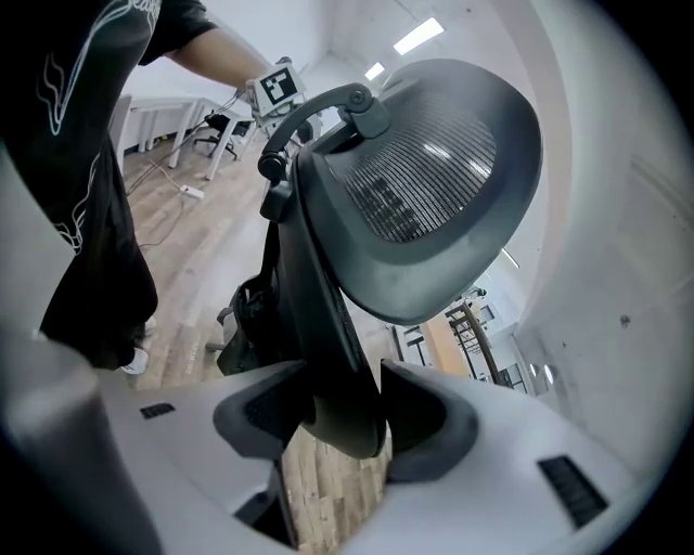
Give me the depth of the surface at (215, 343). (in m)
roughly 0.711 m
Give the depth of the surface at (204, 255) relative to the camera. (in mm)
roughly 897 mm
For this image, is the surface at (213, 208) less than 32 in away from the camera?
no
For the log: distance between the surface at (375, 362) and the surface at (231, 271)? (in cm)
roughly 156.6 cm
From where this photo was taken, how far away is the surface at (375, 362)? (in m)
roughly 1.598 m
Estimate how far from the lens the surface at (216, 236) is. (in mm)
roughly 1027 mm
